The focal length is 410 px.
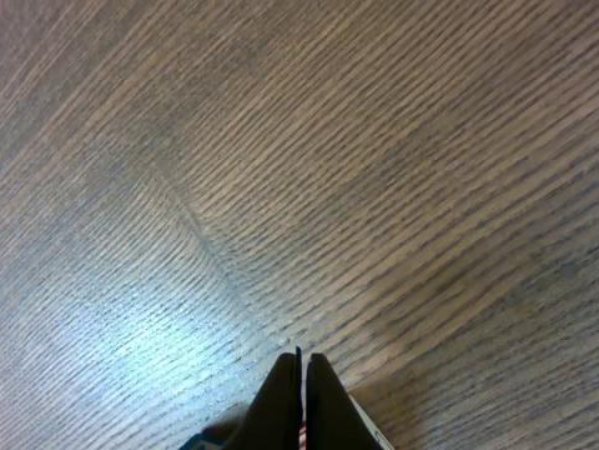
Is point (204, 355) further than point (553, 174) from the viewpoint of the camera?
Yes

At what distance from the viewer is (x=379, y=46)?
0.378ft

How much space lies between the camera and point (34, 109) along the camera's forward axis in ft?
0.521

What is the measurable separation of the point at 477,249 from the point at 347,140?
0.155 ft

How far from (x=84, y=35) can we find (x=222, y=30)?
5.9 cm

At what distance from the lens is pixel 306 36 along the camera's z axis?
0.400ft

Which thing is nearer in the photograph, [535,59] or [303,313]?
[535,59]

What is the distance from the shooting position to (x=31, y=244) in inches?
6.34

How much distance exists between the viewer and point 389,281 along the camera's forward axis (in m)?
0.116

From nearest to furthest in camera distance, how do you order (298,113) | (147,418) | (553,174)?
(553,174)
(298,113)
(147,418)

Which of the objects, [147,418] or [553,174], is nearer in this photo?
[553,174]

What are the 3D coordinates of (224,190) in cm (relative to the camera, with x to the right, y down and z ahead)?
(-2.5, -1.1, 13.3)

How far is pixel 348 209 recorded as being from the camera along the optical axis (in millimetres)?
120

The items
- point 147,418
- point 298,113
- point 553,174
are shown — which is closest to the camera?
point 553,174

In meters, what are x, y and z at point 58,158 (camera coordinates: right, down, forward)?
(-0.093, -0.026, 0.155)

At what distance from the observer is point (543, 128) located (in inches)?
4.04

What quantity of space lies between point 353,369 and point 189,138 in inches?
3.59

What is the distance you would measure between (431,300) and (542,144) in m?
0.050

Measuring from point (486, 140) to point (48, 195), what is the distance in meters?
0.157

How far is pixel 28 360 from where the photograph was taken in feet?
0.538

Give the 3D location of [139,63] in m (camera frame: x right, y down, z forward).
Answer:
(-0.056, -0.057, 0.142)

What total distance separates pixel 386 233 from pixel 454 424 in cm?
5.6

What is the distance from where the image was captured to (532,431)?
105 mm
